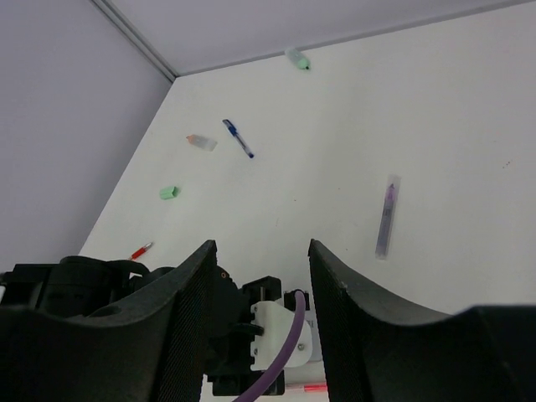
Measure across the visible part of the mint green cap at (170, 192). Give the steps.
Real size ≈ 4.2 cm
Edges: (160, 195), (179, 190)
Size in pixels = √((179 − 160)² + (195 − 190)²) = 20 px
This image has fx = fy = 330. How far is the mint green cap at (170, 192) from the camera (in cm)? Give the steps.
Distance = focal length × real size ÷ size in pixels = 330 × 4.2 ÷ 20 = 69.3 cm
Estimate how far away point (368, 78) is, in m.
0.57
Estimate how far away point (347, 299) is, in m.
0.08
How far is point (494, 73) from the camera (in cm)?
44.9
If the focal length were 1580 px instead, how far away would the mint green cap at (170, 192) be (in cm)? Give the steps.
Distance = focal length × real size ÷ size in pixels = 1580 × 4.2 ÷ 20 = 331.8 cm
